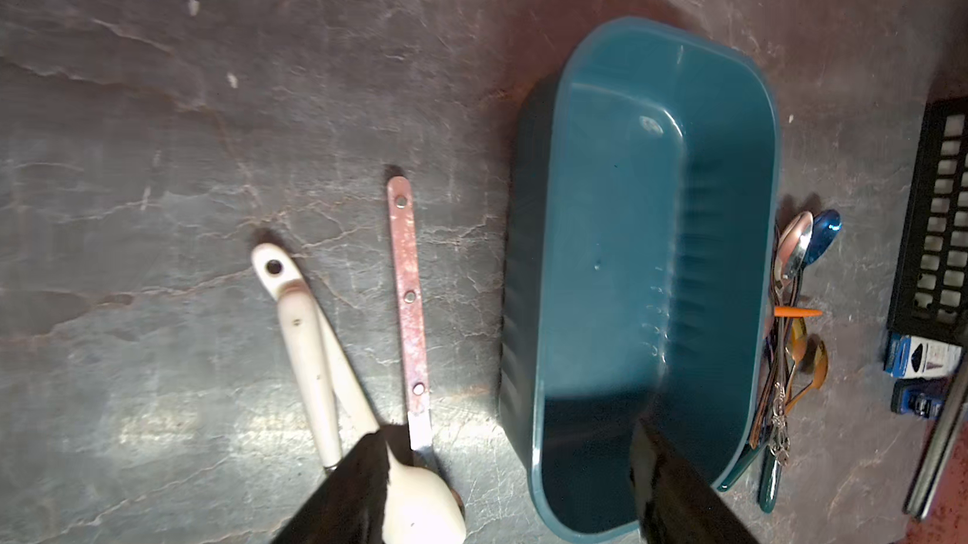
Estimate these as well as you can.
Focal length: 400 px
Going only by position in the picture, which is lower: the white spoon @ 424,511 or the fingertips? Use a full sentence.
In the picture, the white spoon @ 424,511 appears lower than the fingertips.

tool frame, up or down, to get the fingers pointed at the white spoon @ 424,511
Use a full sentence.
In the end effector's frame, pointing straight at the white spoon @ 424,511 requires the gripper to move down.

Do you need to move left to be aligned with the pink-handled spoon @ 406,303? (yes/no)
Yes

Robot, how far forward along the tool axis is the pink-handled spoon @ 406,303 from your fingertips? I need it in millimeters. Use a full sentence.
In the gripper's forward direction, the gap from the tips to the pink-handled spoon @ 406,303 measures 101 mm.

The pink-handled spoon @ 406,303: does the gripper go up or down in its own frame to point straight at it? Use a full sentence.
In the gripper's frame, the vertical direction toward the pink-handled spoon @ 406,303 is down.

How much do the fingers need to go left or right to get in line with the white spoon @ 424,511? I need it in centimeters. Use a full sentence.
Relative to the jaws, the side-to-side position of the white spoon @ 424,511 is 4.4 cm to the left.

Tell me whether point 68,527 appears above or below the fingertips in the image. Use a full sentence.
In the image, point 68,527 is below the fingertips.

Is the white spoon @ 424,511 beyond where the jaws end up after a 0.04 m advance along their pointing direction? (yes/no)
Yes

